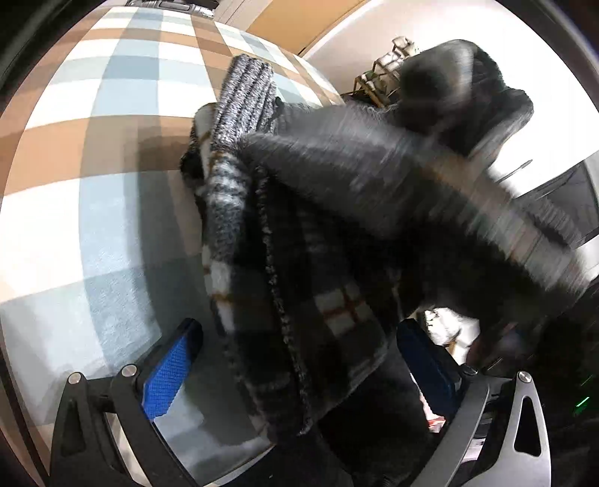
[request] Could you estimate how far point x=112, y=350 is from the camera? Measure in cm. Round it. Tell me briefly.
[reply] Around 8 centimeters.
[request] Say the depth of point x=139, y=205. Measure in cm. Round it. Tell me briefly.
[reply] About 11 centimeters from the camera.
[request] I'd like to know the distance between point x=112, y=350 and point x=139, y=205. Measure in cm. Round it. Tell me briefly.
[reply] About 8 centimeters, straight-line.
